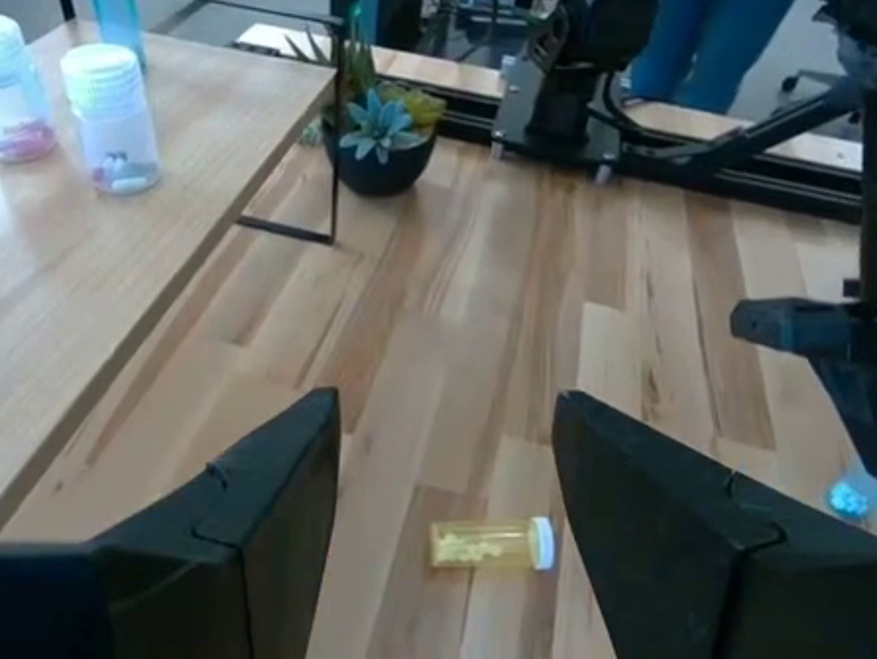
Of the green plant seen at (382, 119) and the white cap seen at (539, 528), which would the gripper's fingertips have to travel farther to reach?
green plant
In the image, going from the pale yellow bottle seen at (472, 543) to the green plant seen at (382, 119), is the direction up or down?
up
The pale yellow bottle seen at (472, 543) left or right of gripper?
right
